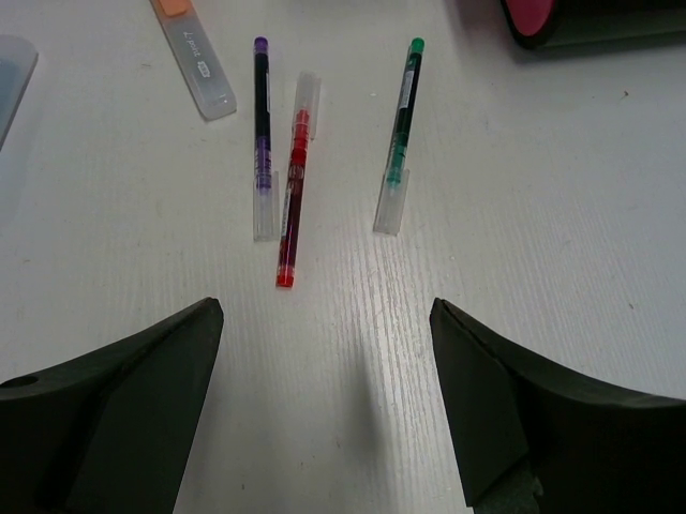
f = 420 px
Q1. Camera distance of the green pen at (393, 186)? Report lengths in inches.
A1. The green pen at (393, 186) lies at roughly 10.1 inches from the camera.

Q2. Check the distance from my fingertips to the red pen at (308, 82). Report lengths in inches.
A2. The distance separating the red pen at (308, 82) from the fingertips is 7.4 inches.

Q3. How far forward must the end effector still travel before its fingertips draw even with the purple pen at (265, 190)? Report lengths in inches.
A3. Depth-wise, along the approach, the purple pen at (265, 190) lies in front of the fingers by 4.3 inches.

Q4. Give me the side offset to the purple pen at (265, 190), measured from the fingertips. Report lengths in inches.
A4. The left/right displacement of the purple pen at (265, 190) relative to the tool tip is 1.6 inches left.

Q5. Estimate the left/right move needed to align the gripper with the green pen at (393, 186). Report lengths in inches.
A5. To line the gripper up with the green pen at (393, 186), it needs to move 1.4 inches right.

